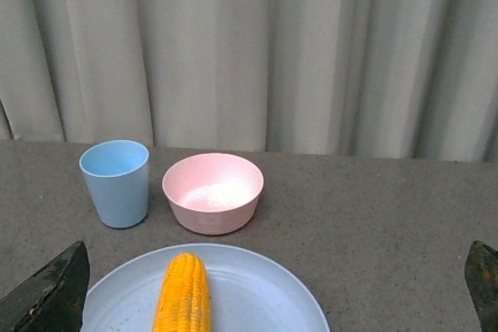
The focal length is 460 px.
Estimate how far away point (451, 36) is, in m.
0.612
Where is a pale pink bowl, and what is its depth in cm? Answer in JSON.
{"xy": [213, 187], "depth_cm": 59.0}
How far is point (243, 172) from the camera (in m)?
0.578
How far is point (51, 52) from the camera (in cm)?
65.2
